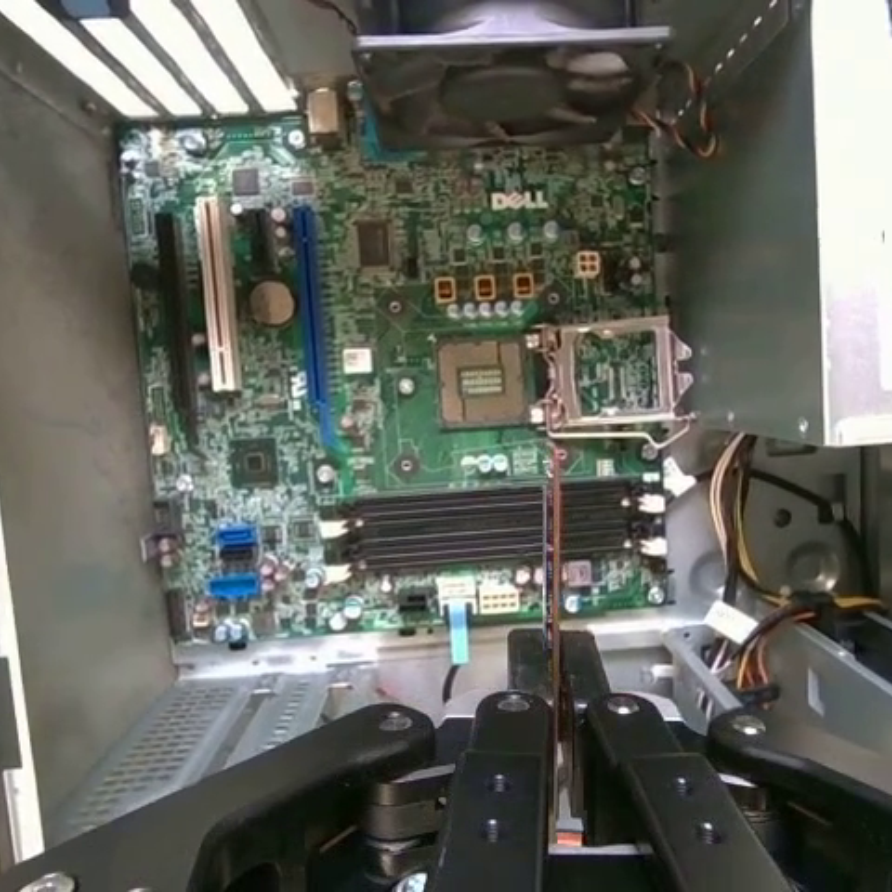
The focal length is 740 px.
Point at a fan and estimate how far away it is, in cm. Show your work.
Pixel: (491, 73)
Opposite edges: (361, 74), (653, 74)
Size in the image = 653 - 361 = 292 px
True size ~ 9.0 cm
Distance = focal length * true size / size in the image = 740 * 9.0 / 292 = 22.8 cm
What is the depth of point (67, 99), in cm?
29.4
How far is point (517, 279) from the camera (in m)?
0.34
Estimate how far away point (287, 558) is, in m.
0.35
